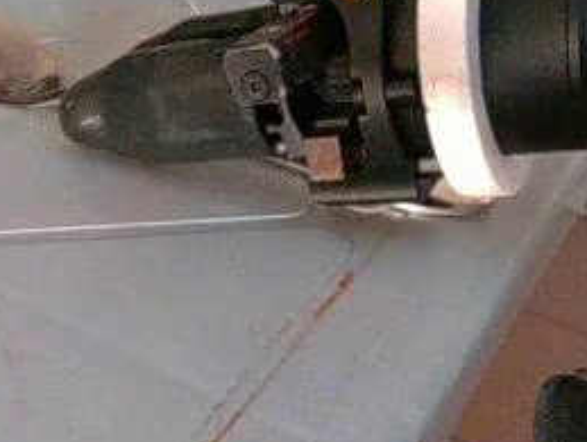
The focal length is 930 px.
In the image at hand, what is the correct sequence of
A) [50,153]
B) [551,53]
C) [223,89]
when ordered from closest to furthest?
[551,53] → [223,89] → [50,153]

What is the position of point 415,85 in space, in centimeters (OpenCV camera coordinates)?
(2.4, -2.7, 19.3)

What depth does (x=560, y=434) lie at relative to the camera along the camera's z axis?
0.099m

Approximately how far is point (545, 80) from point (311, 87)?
4.7cm

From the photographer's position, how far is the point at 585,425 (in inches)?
3.70

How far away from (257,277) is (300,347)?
24mm

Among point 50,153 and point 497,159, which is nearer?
point 497,159

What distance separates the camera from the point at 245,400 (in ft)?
0.588

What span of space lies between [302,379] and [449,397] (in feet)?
0.102

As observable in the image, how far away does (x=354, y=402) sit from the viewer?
182mm

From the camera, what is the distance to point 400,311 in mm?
203

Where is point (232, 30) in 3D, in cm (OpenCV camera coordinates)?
(-1.4, -4.2, 21.2)

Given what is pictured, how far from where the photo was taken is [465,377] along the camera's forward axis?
0.201m

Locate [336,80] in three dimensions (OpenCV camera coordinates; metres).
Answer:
(0.008, -0.029, 0.200)

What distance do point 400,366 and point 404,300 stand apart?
20 mm

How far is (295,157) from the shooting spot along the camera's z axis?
0.691 ft

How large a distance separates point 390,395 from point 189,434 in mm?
42

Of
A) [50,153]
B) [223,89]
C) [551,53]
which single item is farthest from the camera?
[50,153]

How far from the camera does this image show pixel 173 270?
0.209 metres

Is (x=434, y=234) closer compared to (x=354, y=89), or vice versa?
(x=354, y=89)

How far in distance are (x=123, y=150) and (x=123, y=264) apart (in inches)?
1.59

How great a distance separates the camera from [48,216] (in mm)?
222

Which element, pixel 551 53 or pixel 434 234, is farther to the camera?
pixel 434 234
